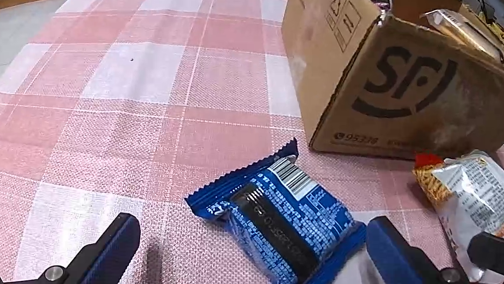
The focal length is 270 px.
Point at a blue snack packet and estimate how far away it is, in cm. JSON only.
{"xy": [282, 232], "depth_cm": 11.9}
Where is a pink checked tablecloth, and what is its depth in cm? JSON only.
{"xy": [155, 82], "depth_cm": 19.0}
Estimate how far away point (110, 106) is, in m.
0.17
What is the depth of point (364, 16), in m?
0.12
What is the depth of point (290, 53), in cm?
22.9
